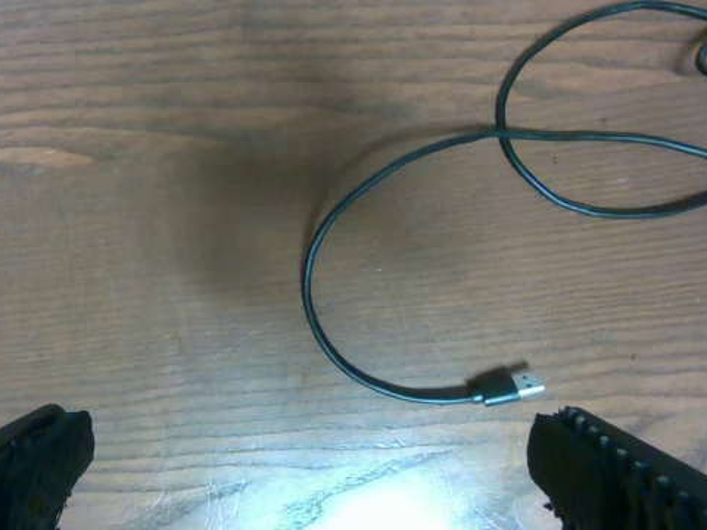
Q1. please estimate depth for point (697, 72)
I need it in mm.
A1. 290

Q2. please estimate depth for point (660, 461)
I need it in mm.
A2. 76

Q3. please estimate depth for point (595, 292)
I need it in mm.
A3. 270

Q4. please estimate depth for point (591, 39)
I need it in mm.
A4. 288

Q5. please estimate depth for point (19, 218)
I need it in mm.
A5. 248

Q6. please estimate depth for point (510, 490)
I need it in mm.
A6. 253

